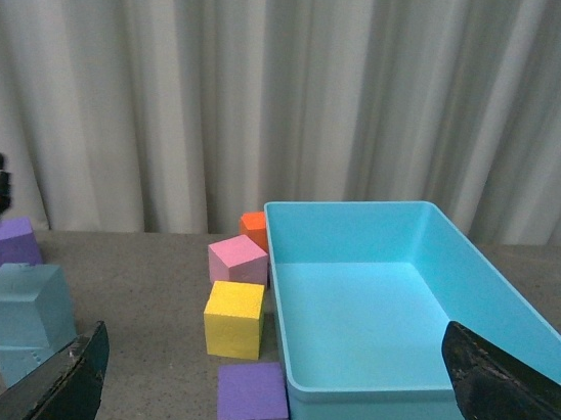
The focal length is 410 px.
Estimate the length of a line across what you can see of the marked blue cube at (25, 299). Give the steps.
Physical size ~ 8.1 cm
Edges: (24, 346), (27, 265)
Size in pixels = sqrt((27 - 24)**2 + (346 - 265)**2) = 81 px
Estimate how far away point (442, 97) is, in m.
0.60
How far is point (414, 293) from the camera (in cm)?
56.0
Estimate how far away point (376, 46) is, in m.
0.58
